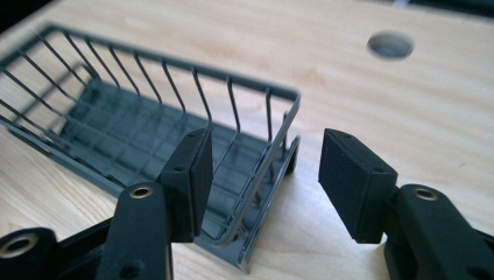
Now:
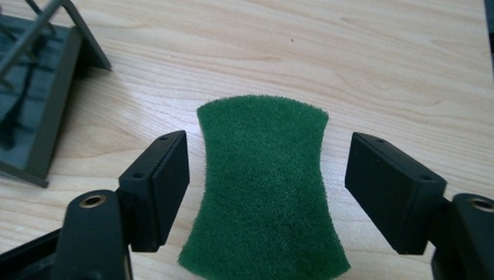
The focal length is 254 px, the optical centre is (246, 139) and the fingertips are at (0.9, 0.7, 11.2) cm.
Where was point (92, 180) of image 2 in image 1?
[284, 275]
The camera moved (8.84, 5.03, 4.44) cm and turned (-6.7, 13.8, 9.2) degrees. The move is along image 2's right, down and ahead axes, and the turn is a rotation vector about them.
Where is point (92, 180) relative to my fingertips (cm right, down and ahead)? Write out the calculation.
In image 1: (284, 275)
Lens distortion: small
Corrected for the turn = (284, 275) rotated by (6.7, -13.8, -9.2) degrees = (240, 235)
Shift in x = 240 - 92 = 148 px
Pixels from centre = 240 - 246 = -6 px
Depth = (focal length * move right - pixels from centre * move ahead) / shift = (254 * 8.84 - (-6) * 4.44) / 148 = (2245.36 - (-26.64)) / 148 = 2272 / 148 = 15.4 cm
Right of the camera = (x - centre x) * depth / focal length = (92 - 246) * 15.4 / 254 = -9.3 cm
Down from the camera = (y - centre y) * depth / focal length = (180 - 139) * 15.4 / 254 = 2.5 cm
From the fingertips = (right, down, depth) - fingertips = (-9.3, 2.5, 15.4) - (0.9, 0.7, 11.2) = (-10.2, 1.8, 4.2) cm
Is that point where the fingertips would close? no
